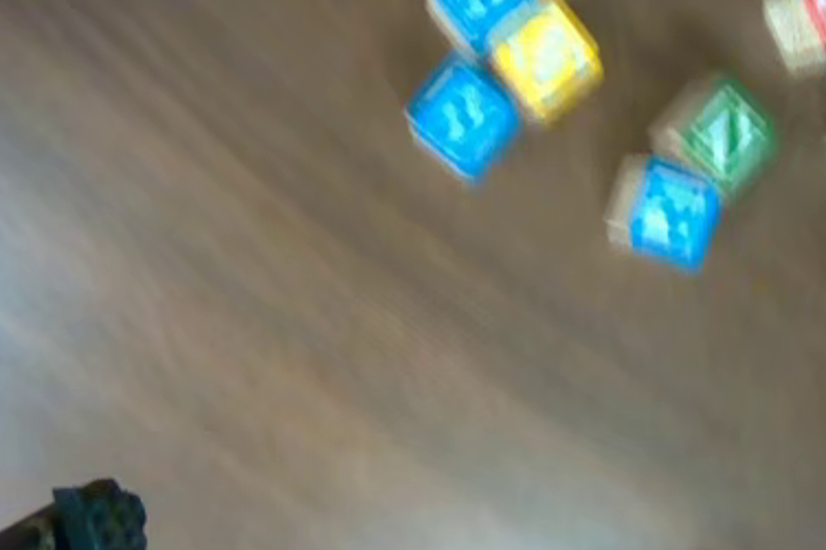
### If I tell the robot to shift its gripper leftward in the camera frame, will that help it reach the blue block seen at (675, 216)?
no

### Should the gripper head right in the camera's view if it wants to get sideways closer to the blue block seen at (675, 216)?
yes

